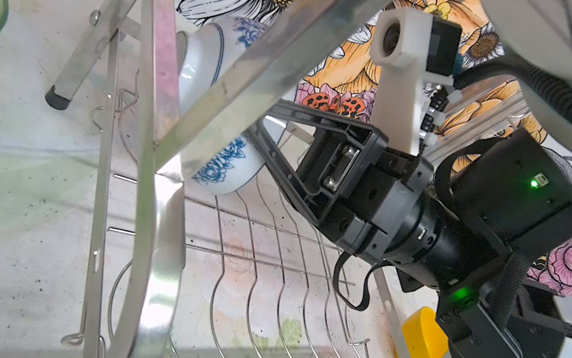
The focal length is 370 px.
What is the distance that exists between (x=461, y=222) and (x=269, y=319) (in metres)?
0.193

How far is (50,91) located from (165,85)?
0.187 m

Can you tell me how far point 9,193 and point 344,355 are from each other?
1.149ft

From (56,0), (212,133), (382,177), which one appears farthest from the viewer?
(56,0)

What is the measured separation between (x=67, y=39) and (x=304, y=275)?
0.321 m

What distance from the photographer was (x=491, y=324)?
0.242m

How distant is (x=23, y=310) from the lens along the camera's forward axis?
207 millimetres

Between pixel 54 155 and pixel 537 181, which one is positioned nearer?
pixel 537 181

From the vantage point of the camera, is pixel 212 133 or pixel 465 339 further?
pixel 465 339

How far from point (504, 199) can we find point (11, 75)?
0.353 m

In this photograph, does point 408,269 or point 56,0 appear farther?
point 56,0

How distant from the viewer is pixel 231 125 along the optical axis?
4.52 inches

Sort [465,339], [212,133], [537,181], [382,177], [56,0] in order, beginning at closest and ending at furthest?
[212,133], [382,177], [537,181], [465,339], [56,0]

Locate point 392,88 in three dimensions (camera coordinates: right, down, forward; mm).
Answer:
(69, -55, 242)

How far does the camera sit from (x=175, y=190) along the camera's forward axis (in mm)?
125

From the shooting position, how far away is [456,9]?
0.618 meters

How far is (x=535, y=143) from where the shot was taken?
0.773 ft

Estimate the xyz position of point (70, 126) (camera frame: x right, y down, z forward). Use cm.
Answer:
(-16.7, -3.7, 29.0)

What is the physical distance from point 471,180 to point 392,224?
0.272ft

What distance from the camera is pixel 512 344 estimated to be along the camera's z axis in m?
0.243

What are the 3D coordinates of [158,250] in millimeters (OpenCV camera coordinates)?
(-39, 20, 111)

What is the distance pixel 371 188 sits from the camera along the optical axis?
21.3cm

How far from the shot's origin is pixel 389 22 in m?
0.236
